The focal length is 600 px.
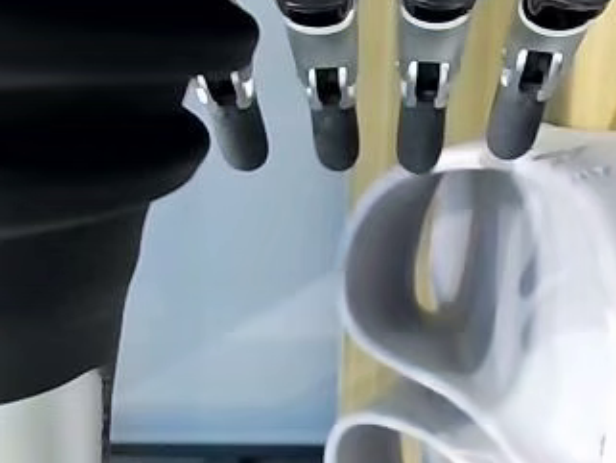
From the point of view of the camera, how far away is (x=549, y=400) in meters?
0.137

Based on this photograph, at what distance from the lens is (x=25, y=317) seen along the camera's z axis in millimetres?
64

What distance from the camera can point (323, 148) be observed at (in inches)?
6.43

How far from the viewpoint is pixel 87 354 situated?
7.2 centimetres

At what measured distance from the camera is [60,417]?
73mm

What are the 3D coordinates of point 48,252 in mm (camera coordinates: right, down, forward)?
(-25, 2, 63)

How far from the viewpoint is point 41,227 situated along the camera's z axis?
0.196 ft

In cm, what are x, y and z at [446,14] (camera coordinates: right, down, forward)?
(2.6, -4.1, 11.5)

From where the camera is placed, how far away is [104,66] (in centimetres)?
5.6

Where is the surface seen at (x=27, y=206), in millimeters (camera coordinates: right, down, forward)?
(-24, -2, 57)

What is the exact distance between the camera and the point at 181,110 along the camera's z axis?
6.8 centimetres

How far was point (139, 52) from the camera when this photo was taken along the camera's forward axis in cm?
5.8
